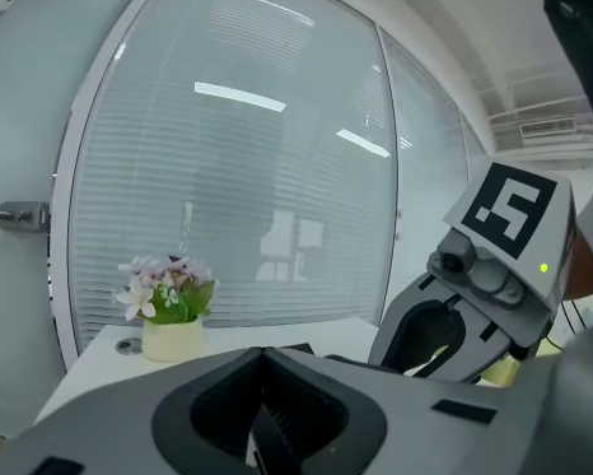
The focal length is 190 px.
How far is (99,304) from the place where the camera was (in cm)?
31.1

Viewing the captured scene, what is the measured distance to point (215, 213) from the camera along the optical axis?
1.487ft

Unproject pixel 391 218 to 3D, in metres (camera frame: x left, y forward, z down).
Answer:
(-0.378, 0.751, -0.078)

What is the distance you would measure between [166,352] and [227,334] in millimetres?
173

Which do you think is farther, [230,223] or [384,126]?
[384,126]

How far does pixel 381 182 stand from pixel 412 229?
279mm

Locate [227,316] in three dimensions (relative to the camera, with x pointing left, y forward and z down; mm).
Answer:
(185, 474, 217)

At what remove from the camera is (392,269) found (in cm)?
75.9

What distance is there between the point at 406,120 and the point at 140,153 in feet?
3.525

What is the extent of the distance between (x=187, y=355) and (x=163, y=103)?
60.4 cm

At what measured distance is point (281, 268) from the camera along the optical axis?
0.545 metres

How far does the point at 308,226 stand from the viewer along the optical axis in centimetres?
58.0

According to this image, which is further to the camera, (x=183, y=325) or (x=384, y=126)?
(x=384, y=126)

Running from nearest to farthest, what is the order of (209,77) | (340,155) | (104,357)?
1. (104,357)
2. (209,77)
3. (340,155)

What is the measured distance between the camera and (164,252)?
0.397 metres

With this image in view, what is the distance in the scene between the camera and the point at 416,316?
14.4cm

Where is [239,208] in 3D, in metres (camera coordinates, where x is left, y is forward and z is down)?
(0.145, 0.483, -0.078)

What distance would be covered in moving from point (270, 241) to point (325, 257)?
193 mm

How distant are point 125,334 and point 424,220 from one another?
3.921 feet

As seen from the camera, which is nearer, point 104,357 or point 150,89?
point 104,357

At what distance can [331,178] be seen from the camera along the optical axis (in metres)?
0.613

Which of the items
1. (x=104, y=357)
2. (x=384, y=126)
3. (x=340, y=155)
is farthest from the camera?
(x=384, y=126)

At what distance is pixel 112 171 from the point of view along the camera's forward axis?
32.7cm
